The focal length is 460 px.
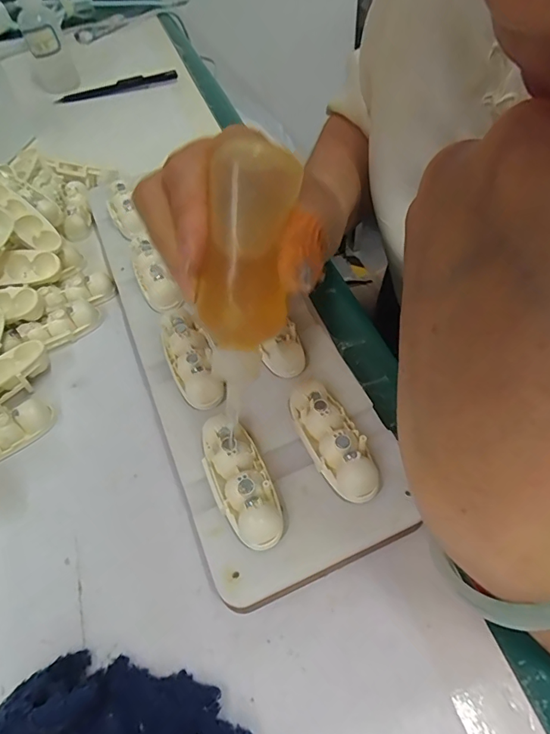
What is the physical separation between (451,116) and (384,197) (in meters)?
0.057

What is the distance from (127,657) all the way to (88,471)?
3.51 inches

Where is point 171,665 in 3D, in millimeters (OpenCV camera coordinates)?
(-41, 119, 183)

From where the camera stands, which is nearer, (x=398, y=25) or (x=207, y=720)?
(x=207, y=720)

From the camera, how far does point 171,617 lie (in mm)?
193

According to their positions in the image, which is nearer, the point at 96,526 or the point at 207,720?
the point at 207,720

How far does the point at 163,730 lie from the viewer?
166 millimetres

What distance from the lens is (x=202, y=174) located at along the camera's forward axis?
0.564ft

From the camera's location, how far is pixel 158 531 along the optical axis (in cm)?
21.6

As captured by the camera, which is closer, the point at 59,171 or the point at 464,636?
the point at 464,636

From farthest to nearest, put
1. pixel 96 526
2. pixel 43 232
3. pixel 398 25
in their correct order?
pixel 43 232 → pixel 398 25 → pixel 96 526

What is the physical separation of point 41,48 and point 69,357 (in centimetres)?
38.6

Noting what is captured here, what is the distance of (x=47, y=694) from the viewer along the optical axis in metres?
0.166

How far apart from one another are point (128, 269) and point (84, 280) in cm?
3.3

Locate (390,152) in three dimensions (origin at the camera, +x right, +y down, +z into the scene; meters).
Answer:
(0.072, -0.133, 0.285)

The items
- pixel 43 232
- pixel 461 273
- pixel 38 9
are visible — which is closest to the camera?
pixel 461 273

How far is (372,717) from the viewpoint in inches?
6.72

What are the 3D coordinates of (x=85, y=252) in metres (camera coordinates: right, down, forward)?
(-0.143, -0.087, 0.347)

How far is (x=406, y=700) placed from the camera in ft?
0.567

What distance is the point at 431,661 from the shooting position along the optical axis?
0.587 feet

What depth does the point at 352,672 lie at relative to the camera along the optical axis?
180 mm

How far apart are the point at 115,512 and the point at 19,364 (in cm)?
10.4
